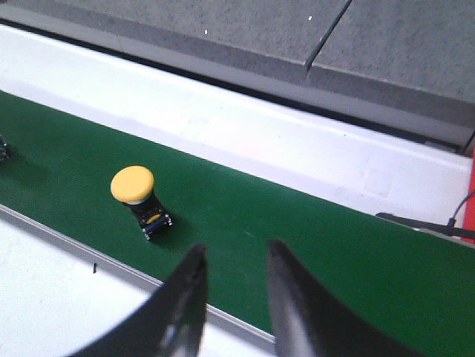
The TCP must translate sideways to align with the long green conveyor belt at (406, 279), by 147 millimetres to the right.
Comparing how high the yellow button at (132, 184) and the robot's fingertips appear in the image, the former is higher.
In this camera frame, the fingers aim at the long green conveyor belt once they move down.
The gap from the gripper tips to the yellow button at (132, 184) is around 230 millimetres.
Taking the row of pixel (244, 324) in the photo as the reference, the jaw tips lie above it.
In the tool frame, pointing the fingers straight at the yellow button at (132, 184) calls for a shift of 96 millimetres to the left and 55 millimetres down.
